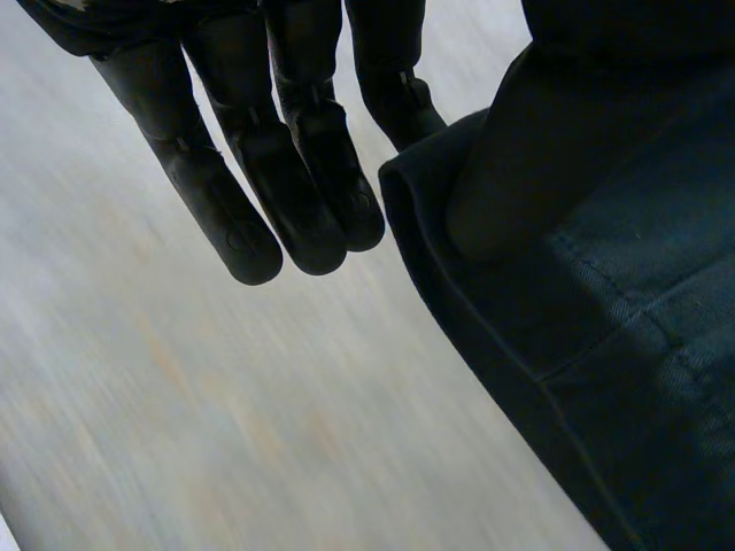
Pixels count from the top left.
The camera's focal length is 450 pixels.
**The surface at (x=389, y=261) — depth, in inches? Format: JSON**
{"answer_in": 22.7}

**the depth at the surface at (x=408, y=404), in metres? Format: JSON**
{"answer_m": 0.541}

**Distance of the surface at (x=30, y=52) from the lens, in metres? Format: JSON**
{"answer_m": 0.574}

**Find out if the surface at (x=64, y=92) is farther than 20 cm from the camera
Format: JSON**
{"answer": true}

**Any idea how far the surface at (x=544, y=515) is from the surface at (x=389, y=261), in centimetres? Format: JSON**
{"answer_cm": 34.9}

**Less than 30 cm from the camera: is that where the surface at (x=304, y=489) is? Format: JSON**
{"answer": false}

